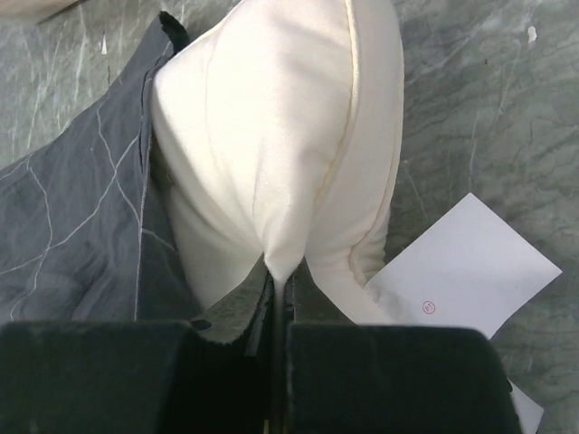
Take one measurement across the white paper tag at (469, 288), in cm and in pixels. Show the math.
Physical span ≈ 5.6 cm
Opposite edges: (421, 235), (502, 324)
Span in pixels = √((502 − 421)² + (324 − 235)²) = 120 px
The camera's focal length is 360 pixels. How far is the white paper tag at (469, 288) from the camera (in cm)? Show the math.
Distance from the camera = focal length × physical span ÷ span in pixels = 360 × 5.6 ÷ 120 = 16.8 cm
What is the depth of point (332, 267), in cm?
17.0
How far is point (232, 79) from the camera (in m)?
0.15
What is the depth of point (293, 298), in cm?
9.2
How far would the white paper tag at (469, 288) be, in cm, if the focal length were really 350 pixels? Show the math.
Distance from the camera = focal length × physical span ÷ span in pixels = 350 × 5.6 ÷ 120 = 16.3 cm
